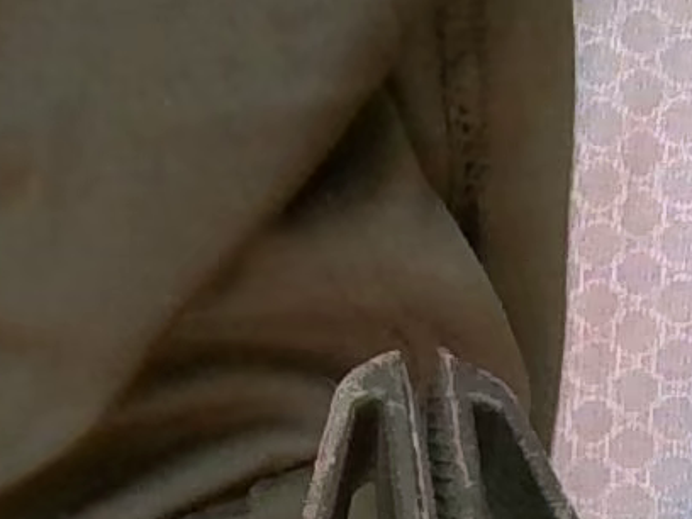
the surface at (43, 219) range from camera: 6.1 in
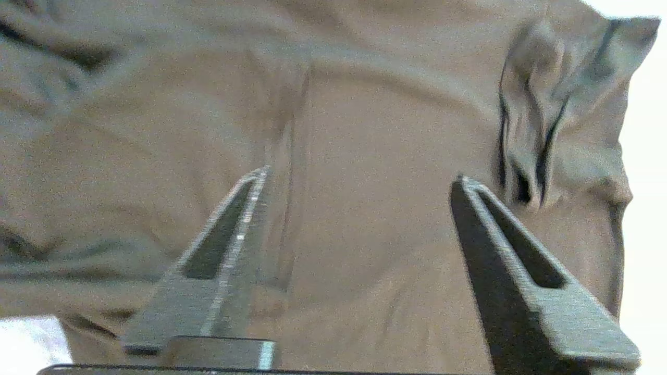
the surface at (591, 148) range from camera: 13.3 in
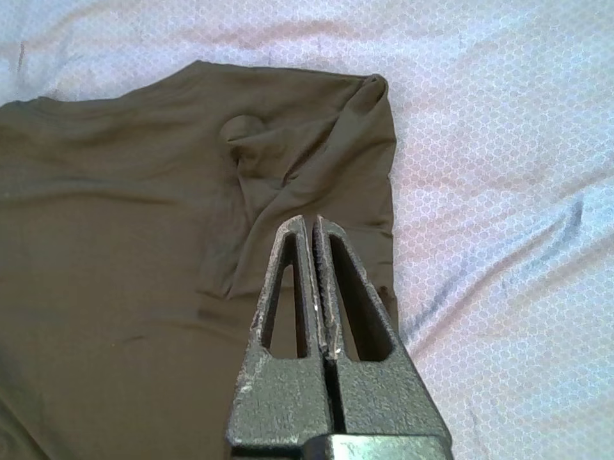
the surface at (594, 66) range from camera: 14.3 in
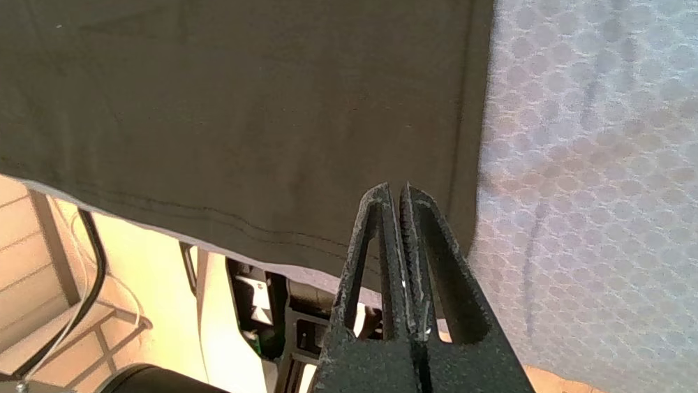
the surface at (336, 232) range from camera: 8.6 in
